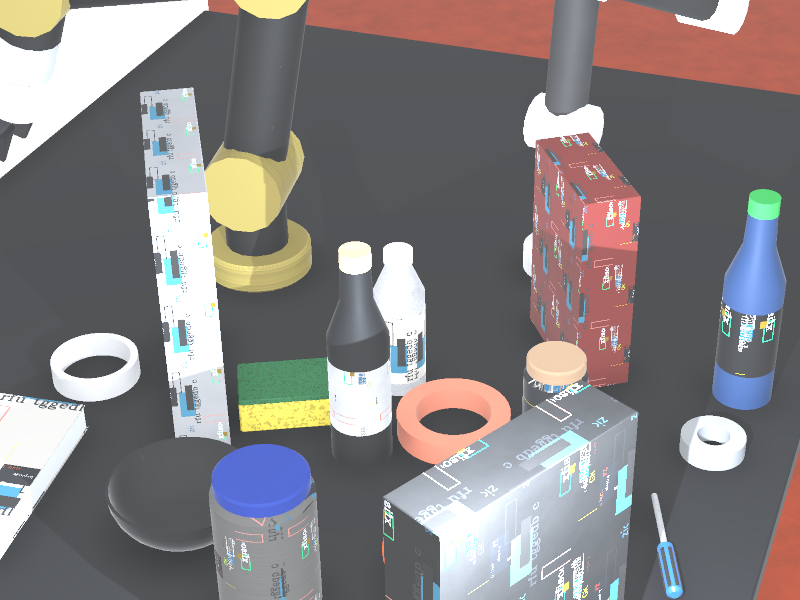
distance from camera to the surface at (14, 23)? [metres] Roughly 1.71 metres
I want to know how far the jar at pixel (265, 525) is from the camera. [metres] Roughly 1.31 metres
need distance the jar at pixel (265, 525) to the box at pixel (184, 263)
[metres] Roughly 0.29 metres
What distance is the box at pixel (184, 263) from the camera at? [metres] Roughly 1.48 metres
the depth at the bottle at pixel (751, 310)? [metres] Roughly 1.58 metres
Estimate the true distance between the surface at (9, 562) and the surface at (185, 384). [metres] Roughly 0.23 metres
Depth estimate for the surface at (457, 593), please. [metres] Roughly 1.13 metres
